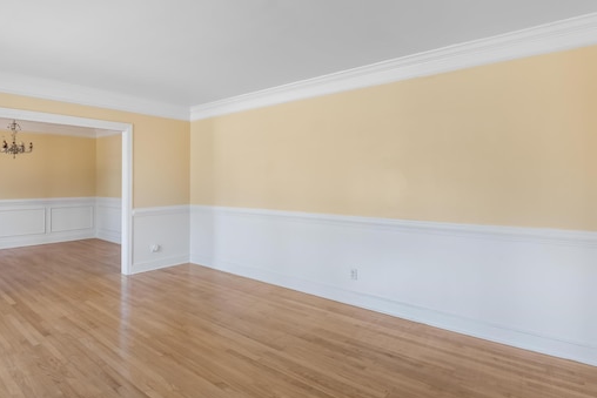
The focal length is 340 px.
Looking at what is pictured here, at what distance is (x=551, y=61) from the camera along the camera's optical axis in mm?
2901

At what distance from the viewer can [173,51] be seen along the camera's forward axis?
3.08 meters

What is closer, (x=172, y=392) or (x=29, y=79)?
(x=172, y=392)

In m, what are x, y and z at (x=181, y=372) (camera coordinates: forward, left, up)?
(2.47, 0.86, -1.26)

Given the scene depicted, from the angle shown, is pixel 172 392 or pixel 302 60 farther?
pixel 302 60

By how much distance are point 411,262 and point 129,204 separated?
154 inches

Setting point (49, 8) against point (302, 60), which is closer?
point (49, 8)

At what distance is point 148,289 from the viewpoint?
425 centimetres

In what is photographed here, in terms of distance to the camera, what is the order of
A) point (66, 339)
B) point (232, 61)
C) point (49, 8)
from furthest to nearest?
point (232, 61)
point (66, 339)
point (49, 8)

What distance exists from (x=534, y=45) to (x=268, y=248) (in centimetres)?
353

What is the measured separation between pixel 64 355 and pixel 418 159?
11.7 feet

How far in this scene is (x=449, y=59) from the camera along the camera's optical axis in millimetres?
3296

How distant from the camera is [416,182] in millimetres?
3533

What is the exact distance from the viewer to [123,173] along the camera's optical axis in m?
4.84

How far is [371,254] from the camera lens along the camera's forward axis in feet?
12.6

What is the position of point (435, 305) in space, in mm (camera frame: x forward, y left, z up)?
(3468, -1300, -1021)

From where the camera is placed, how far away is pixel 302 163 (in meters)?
4.34

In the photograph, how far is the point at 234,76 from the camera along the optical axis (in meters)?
3.92

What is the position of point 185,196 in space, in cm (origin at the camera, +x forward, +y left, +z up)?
(564, 194, 5)

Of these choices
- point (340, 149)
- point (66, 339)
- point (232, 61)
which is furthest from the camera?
point (340, 149)

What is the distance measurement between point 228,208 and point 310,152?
5.53 feet

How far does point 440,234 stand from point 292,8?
2426 millimetres

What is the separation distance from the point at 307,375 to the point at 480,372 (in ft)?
4.14
